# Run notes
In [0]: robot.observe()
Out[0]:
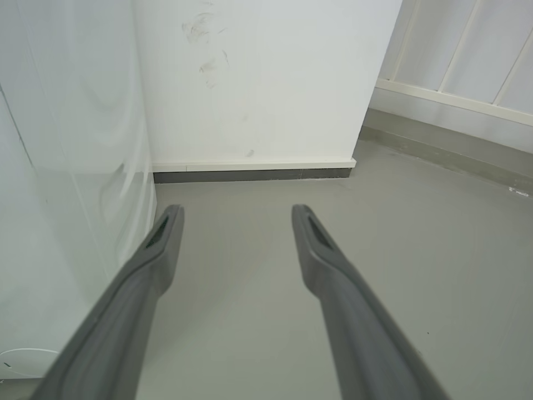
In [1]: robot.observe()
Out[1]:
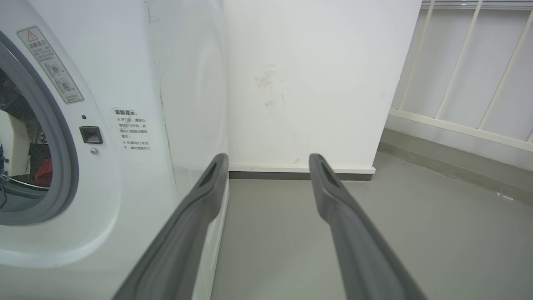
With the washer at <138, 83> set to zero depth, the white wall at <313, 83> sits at 613 millimetres.
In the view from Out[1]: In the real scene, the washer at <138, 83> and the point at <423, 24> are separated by 1522 millimetres, point to point.
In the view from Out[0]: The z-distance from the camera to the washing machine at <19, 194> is 194 millimetres.
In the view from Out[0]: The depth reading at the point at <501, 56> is 1169 millimetres.
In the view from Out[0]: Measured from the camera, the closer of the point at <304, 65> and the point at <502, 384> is the point at <502, 384>.
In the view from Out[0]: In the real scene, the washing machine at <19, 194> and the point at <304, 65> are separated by 763 millimetres, point to point.
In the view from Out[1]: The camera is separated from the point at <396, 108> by 1361 millimetres.
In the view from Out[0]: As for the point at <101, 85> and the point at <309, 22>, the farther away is the point at <309, 22>.
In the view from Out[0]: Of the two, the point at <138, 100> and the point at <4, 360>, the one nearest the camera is the point at <4, 360>.
